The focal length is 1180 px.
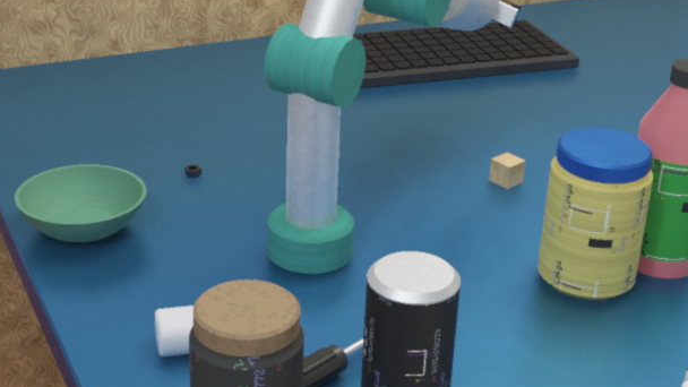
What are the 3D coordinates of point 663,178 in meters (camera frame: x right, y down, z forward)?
(0.243, -0.012, 0.893)

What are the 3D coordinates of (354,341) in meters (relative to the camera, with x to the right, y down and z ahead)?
(0.008, 0.105, 0.837)

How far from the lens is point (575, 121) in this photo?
1195 mm

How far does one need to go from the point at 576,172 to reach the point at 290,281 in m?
0.23

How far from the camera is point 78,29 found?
1279 mm

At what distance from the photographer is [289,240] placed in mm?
899

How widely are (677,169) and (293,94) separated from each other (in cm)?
29.4

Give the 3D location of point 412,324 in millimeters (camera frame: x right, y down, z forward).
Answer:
(38, 72, 650)

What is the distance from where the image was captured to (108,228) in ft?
3.02

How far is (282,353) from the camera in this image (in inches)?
25.83

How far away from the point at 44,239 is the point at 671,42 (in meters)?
0.82

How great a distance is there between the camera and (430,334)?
2.150ft

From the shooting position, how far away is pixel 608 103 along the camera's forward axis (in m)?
1.24

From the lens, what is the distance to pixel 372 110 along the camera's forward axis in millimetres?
1201

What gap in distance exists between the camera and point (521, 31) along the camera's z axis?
4.534 feet
